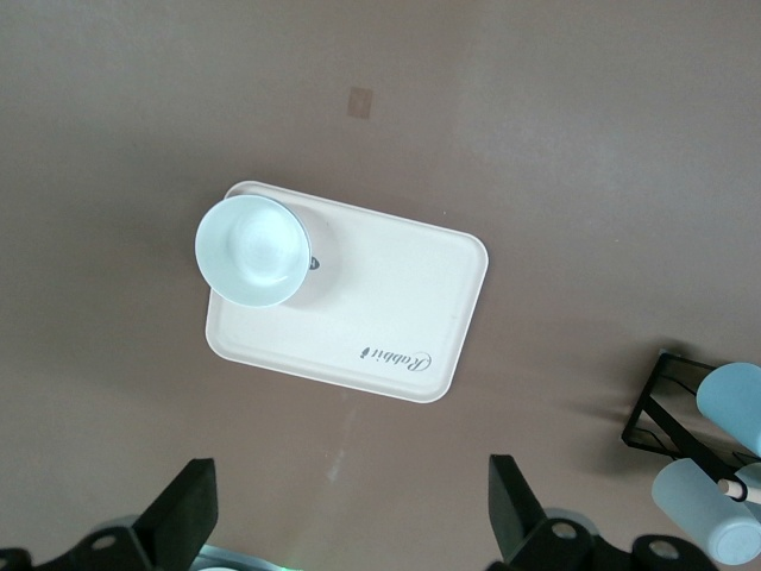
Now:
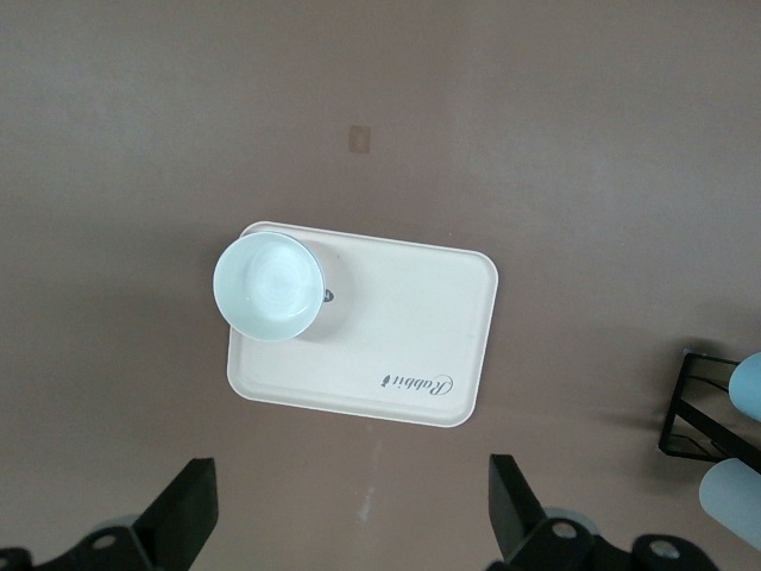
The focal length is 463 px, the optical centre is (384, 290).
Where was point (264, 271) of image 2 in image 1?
[249, 234]
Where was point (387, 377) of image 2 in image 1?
[366, 349]
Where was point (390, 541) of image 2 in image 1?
[355, 502]
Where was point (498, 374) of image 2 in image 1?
[477, 356]
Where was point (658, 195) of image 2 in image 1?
[660, 194]
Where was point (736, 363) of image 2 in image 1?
[709, 368]
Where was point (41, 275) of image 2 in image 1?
[11, 213]
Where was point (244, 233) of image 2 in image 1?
[230, 193]
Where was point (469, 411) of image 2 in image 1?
[444, 389]
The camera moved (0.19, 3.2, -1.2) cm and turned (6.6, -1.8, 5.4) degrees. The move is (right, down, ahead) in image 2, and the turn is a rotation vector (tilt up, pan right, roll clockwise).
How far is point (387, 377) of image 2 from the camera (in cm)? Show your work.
Same point in image 1: (366, 349)
Lens distortion: small
Without the rotation = (366, 349) rotated by (-6.6, 1.8, -5.4) degrees = (389, 405)
Parallax in y = 405 - 377 = 28 px
Pixels from centre = 405 - 290 = 115 px
Depth = (focal length · move down - pixels from centre · move ahead) / parallax = (463 · 3.2 - 115 · (-1.2)) / 28 = (1481.6 - (-138)) / 28 = 1619.6 / 28 = 57.8 cm
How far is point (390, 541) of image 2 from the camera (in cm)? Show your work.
Same point in image 1: (355, 502)
Lens distortion: small
Without the rotation = (355, 502) rotated by (-6.6, 1.8, -5.4) degrees = (392, 571)
Parallax in y = 571 - 541 = 30 px
Pixels from centre = 571 - 290 = 281 px
Depth = (focal length · move down - pixels from centre · move ahead) / parallax = (463 · 3.2 - 281 · (-1.2)) / 30 = (1481.6 - (-337.2)) / 30 = 1818.8 / 30 = 60.6 cm
